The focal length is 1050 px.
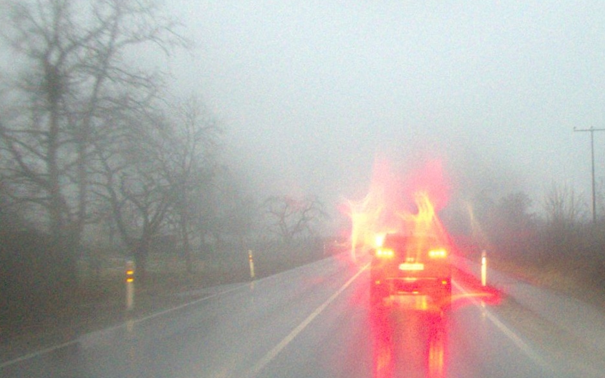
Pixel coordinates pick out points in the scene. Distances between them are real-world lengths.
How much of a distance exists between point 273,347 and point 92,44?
17288mm

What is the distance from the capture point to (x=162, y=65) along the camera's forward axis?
92.6 feet

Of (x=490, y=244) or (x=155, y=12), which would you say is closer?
(x=155, y=12)

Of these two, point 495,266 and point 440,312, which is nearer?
point 440,312

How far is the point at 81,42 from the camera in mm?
26556

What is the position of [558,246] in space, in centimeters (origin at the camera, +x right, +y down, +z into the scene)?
(1069, 230, 4289)

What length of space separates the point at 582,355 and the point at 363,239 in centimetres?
770

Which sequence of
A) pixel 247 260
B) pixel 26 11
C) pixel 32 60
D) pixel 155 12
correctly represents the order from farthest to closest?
pixel 247 260 > pixel 26 11 > pixel 32 60 > pixel 155 12

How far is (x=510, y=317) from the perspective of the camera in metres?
19.9

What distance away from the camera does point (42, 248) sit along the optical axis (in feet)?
93.8

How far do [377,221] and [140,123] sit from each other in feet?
29.3

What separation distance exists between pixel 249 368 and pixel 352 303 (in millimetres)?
9827

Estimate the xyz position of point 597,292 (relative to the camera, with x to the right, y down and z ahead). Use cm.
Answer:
(910, 303, 3147)

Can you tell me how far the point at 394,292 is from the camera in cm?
2121

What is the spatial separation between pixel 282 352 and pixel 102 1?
15722mm

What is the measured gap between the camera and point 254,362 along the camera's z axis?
12.5 metres

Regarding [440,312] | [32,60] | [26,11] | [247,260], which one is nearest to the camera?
[440,312]

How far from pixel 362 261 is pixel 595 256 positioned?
15226 mm

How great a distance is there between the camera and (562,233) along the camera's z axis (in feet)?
141

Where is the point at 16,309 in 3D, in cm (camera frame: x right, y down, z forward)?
(-679, 278, 2596)

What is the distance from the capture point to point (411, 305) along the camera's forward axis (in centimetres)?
2119

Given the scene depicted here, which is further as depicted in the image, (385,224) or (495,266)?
(495,266)

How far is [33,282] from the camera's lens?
26.8 meters
